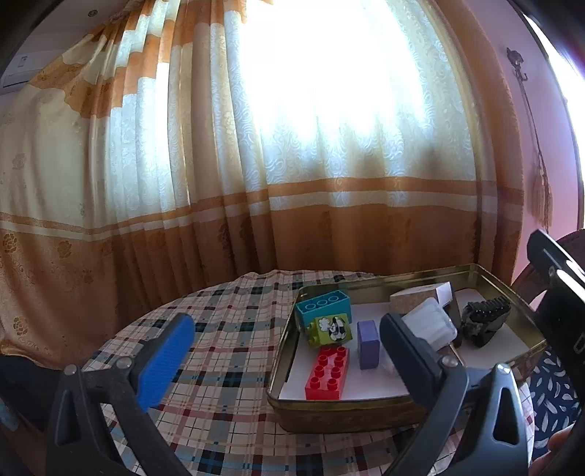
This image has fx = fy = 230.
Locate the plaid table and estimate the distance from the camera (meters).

(219, 330), 0.319 meters

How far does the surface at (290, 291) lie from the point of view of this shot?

around 0.410 meters

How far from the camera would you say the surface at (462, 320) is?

around 0.184 meters

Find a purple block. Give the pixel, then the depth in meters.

(368, 344), 0.193 meters

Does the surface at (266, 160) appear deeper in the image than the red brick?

yes

